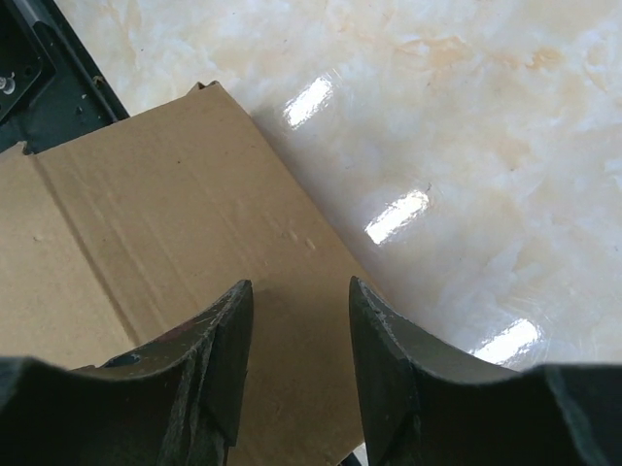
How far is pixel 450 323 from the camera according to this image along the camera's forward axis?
20.2 centimetres

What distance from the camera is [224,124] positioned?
0.592 feet

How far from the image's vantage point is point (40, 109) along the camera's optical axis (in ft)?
0.96

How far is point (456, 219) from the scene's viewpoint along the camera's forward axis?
20.2 cm

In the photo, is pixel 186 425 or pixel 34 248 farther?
pixel 34 248

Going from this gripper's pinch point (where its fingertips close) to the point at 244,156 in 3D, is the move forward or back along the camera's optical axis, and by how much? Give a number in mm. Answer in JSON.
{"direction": "forward", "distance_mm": 26}

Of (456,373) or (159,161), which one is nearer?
(456,373)

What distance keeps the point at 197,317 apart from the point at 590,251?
0.608 ft

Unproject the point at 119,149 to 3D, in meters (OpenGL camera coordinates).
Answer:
(-0.082, 0.037, -0.162)

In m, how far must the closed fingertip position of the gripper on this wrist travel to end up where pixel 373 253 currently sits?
0.08

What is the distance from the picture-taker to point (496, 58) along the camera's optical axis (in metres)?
0.20

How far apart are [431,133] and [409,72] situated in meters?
0.04

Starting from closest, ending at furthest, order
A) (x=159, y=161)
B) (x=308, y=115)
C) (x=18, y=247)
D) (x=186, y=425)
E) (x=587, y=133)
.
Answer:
(x=186, y=425)
(x=18, y=247)
(x=159, y=161)
(x=587, y=133)
(x=308, y=115)

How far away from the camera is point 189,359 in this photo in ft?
0.24

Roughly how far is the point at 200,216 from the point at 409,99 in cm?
13.2

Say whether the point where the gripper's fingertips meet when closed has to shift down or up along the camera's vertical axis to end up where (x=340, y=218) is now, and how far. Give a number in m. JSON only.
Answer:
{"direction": "up", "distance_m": 0.030}

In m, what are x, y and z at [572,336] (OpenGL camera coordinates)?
(0.128, -0.049, -0.184)

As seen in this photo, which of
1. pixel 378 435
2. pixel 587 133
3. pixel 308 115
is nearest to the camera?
pixel 378 435

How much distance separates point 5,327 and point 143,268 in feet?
0.17

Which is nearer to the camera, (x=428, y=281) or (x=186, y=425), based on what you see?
(x=186, y=425)

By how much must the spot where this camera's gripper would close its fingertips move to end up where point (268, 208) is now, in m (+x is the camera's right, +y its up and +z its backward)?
(-0.015, 0.032, -0.016)

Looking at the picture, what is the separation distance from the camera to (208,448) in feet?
0.26

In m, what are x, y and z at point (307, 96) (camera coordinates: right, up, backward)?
(-0.002, 0.084, -0.229)

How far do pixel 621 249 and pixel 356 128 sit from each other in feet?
0.48

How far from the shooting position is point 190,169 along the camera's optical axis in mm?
165

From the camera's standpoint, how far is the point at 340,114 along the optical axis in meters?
0.22

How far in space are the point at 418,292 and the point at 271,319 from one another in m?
0.10
